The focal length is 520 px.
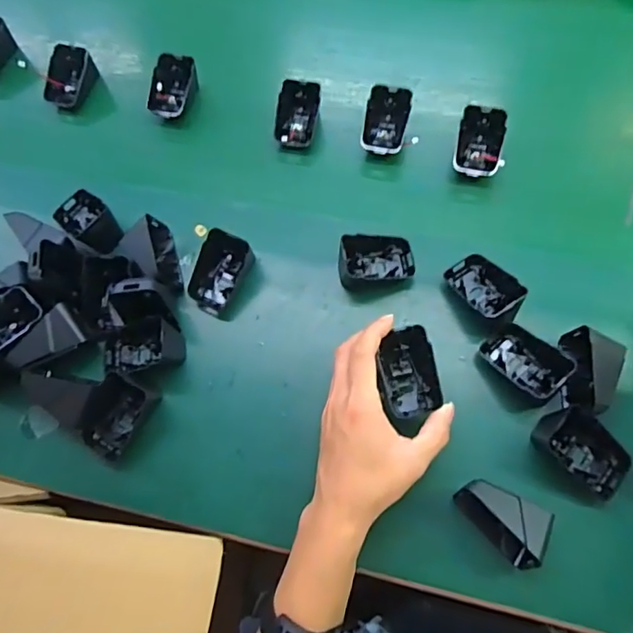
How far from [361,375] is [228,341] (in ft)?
0.499

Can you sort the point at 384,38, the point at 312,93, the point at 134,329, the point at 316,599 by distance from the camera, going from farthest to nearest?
1. the point at 384,38
2. the point at 312,93
3. the point at 134,329
4. the point at 316,599

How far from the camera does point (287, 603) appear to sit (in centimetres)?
37.9

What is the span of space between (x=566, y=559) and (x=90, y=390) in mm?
402

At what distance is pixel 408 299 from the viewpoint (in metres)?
0.481

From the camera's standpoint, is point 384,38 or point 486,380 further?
point 384,38

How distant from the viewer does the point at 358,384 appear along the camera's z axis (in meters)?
0.381

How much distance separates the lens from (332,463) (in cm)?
38.2

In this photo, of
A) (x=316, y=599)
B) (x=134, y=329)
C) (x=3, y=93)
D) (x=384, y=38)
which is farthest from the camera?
(x=384, y=38)

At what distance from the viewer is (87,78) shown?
1.921 feet

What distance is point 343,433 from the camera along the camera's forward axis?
376 mm

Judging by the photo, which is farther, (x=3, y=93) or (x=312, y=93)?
(x=3, y=93)

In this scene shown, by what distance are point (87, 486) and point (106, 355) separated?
0.142 metres

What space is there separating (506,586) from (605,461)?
12.4cm

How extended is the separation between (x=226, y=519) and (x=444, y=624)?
231 mm

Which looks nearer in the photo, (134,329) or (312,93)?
(134,329)

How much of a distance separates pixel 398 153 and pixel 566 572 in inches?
15.95

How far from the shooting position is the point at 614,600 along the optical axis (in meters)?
0.393

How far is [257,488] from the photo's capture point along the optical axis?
1.456ft

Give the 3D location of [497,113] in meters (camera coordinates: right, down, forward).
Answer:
(0.179, -0.200, 0.504)

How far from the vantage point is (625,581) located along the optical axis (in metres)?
0.394

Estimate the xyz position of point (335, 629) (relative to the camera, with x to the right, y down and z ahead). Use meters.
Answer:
(0.014, 0.223, 0.382)

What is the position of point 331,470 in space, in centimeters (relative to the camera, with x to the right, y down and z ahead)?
(1.1, 11.0, 38.1)
